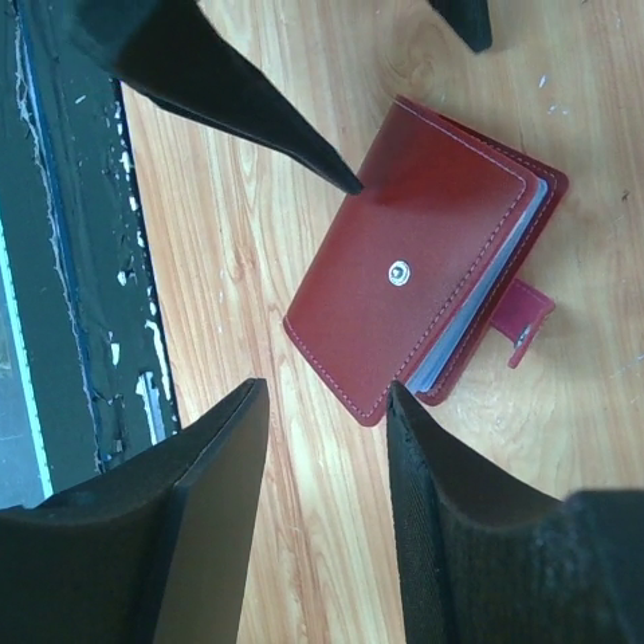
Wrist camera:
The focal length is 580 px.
In the direction the fingers point, how far is the card holder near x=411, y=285 ahead of the jaws?
The approach-axis offset between the TCP and the card holder is 0.059 metres.
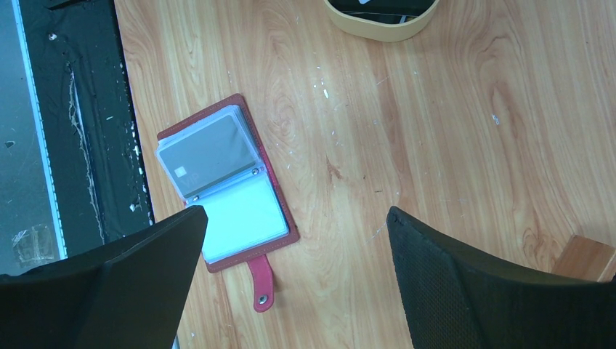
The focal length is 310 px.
In the direction the fingers point, how far is the card holder near x=249, y=181 ahead of the jaws?
The approach-axis offset between the TCP and the card holder near x=249, y=181 is 0.112 metres.
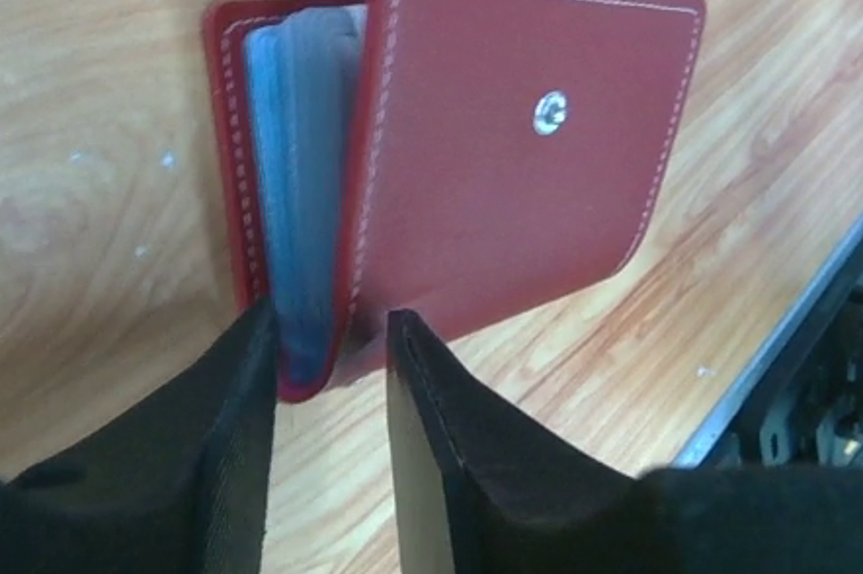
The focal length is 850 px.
In the direction the fingers point, how far is the card holder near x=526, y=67 ahead of the jaws?
The approach-axis offset between the TCP and the card holder is 0.041 metres.
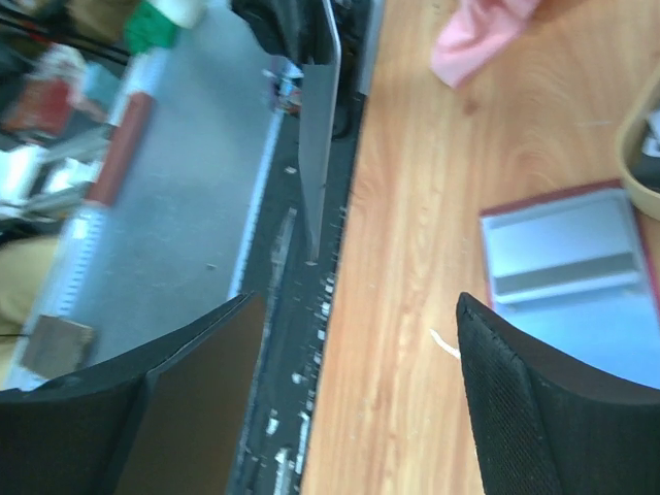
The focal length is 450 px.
In the direction the fingers point, how far is the pink cloth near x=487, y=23 ahead of the jaws?
The approach-axis offset between the TCP and the pink cloth is 0.326 metres.
